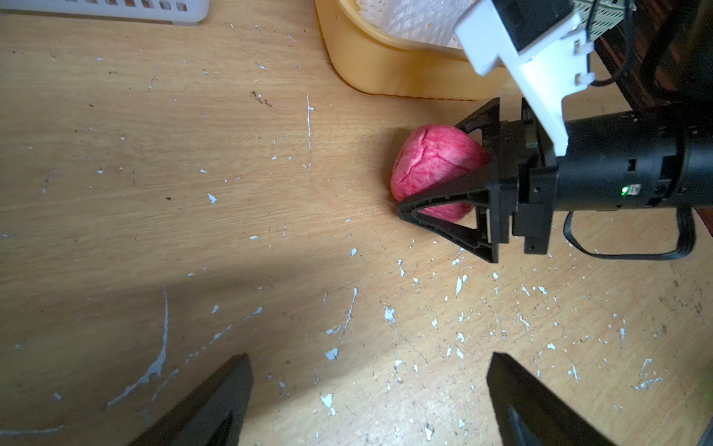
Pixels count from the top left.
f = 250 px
1. Distance from the jaw tips to the bare red apple located at [432, 161] along the approach axis, in inches?
approx. 4.6 in
2. Along the gripper frame's vertical axis, how far is the bare red apple located at [432, 161] from where the gripper points, in inches?
up 1.8 in
3. Tell me whether the bare red apple located at [432, 161] sits left of the fingers. Reply YES or NO.
NO
